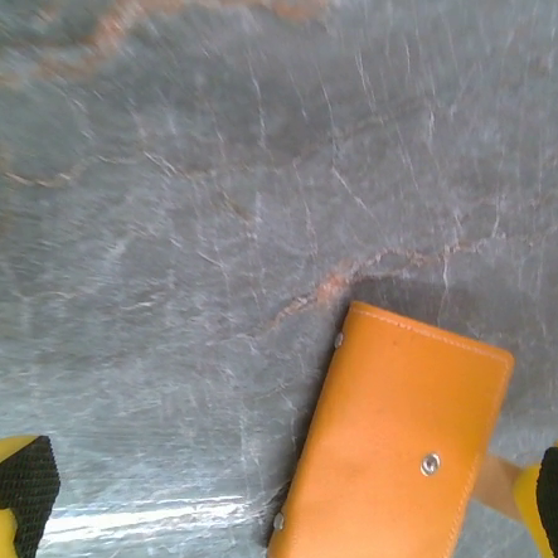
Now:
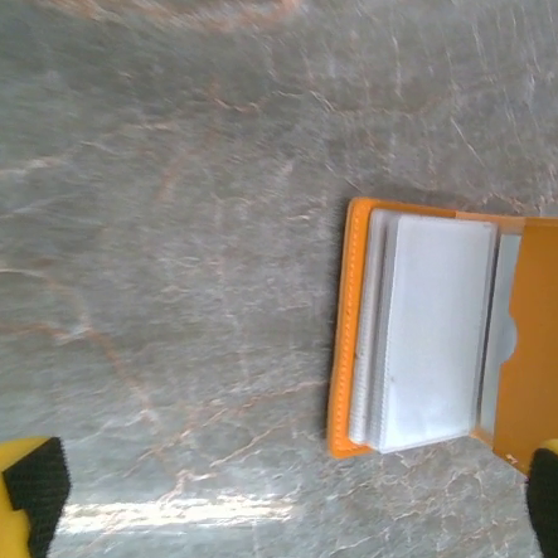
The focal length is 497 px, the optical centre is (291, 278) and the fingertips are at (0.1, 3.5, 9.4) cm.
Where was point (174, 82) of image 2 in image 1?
out of view
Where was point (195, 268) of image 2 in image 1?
out of view
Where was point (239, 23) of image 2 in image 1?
[36, 75]
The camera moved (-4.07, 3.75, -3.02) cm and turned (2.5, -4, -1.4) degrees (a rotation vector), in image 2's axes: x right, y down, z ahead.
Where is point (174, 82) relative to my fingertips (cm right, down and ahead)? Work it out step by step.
Match in image 1: out of view, so can't triangulate
Depth ≈ 16.4 cm
Right of the camera = (x - centre x) * depth / focal length = (174 - 291) * 16.4 / 497 = -3.9 cm
Down from the camera = (y - centre y) * depth / focal length = (82 - 278) * 16.4 / 497 = -6.5 cm
Offset = (right, down, depth) - fingertips = (-3.9, -6.5, 16.4) - (0.1, 3.5, 9.4) = (-4.0, -10.0, 7.0) cm
Between the fingers? no
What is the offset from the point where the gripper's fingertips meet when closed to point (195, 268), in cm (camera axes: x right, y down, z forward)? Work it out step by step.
Match in image 1: out of view, so can't triangulate
Depth ≈ 17.4 cm
Right of the camera = (x - centre x) * depth / focal length = (195 - 291) * 17.4 / 497 = -3.4 cm
Down from the camera = (y - centre y) * depth / focal length = (268 - 278) * 17.4 / 497 = -0.4 cm
Offset = (right, down, depth) - fingertips = (-3.4, -0.4, 17.4) - (0.1, 3.5, 9.4) = (-3.5, -3.9, 8.0) cm
Between the fingers? no
